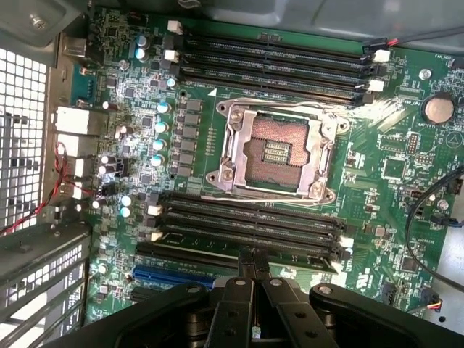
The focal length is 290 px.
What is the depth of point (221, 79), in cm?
21.8
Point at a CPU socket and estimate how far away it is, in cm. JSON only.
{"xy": [278, 145], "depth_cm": 22.1}
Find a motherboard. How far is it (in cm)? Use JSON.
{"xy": [295, 145], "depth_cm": 22.0}
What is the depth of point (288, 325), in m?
0.078
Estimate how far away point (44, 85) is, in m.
0.190
